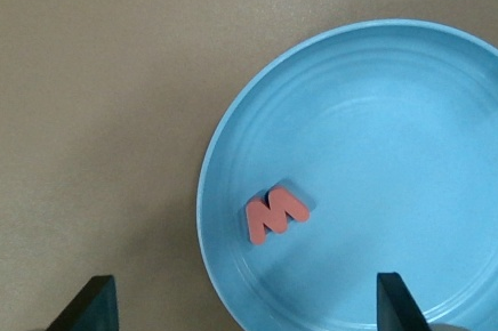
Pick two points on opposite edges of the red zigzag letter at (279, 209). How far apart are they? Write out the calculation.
Actual size ~ 3.1 cm
Edge pixels: (248, 226), (297, 200)
Size in the image = sqrt((297 - 248)**2 + (226 - 200)**2) = 55 px
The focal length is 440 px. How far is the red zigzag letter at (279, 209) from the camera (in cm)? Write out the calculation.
Depth = focal length * actual size / size in the image = 440 * 3.1 / 55 = 24.8 cm
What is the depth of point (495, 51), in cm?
21.8
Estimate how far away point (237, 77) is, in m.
0.243
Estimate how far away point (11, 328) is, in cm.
25.8
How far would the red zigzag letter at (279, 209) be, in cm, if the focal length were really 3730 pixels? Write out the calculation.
Depth = focal length * actual size / size in the image = 3730 * 3.1 / 55 = 210.2 cm
